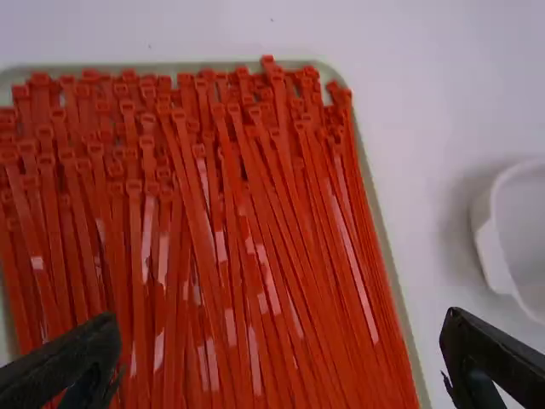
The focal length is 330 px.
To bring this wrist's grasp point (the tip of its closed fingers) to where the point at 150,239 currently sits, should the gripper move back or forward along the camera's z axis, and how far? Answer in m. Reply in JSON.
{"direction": "forward", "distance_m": 0.114}

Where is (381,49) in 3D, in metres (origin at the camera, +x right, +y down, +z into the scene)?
(0.100, -0.156, 0.326)

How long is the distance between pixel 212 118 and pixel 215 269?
10.6 cm

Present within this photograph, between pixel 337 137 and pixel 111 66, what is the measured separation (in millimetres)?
173

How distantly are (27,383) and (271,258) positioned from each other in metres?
0.178

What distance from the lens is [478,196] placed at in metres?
0.329

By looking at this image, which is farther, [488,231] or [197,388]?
[488,231]

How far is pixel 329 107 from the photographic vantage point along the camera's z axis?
28.3cm

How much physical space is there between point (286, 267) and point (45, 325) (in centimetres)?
14.8

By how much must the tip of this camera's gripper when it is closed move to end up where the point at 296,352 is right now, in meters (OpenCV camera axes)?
(0.011, 0.066, 0.135)

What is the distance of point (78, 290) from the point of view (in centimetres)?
19.2

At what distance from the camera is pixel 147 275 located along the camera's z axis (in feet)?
0.677

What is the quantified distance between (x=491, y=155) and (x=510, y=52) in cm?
14.7

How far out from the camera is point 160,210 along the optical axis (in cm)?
21.3

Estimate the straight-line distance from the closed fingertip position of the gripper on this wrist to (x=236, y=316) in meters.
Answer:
0.134

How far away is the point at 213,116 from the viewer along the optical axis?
0.773ft

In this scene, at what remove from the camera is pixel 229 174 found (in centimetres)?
23.0

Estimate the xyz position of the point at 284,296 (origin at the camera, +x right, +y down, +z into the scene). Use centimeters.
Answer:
(0.3, 6.2, 23.3)

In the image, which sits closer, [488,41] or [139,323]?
[139,323]

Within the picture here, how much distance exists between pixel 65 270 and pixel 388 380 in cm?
23.9

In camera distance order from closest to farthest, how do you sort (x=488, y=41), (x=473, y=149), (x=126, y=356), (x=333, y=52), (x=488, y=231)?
(x=126, y=356) < (x=488, y=231) < (x=333, y=52) < (x=473, y=149) < (x=488, y=41)

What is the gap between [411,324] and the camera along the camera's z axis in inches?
11.15

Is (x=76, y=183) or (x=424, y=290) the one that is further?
(x=424, y=290)

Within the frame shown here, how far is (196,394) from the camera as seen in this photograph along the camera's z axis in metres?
0.206

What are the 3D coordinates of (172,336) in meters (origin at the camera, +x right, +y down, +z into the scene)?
(-0.067, 0.080, 0.205)

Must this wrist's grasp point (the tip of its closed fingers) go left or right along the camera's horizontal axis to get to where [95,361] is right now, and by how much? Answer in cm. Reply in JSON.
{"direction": "left", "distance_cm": 4.6}

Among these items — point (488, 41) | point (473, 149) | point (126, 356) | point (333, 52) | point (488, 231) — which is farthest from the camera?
point (488, 41)
